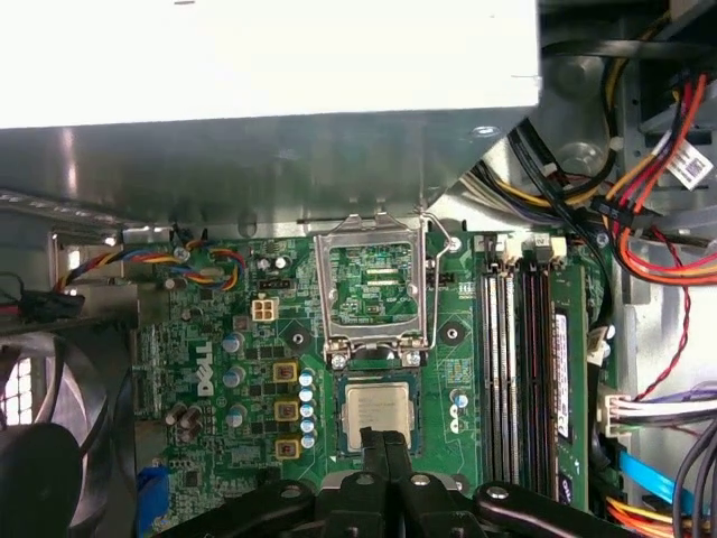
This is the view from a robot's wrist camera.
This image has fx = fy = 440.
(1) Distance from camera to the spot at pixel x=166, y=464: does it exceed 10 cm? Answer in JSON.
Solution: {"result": true}
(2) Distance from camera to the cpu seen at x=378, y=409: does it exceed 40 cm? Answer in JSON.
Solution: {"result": false}
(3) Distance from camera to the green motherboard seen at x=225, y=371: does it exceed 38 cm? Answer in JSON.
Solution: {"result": false}
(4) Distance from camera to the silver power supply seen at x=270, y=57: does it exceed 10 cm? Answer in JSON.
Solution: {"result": false}
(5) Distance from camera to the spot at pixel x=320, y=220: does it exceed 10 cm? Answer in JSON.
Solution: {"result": true}
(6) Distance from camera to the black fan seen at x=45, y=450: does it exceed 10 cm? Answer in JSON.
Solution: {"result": true}
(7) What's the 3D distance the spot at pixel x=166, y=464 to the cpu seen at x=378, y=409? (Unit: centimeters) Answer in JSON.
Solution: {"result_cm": 10.8}
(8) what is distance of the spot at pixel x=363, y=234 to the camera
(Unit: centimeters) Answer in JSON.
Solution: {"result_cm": 19.2}
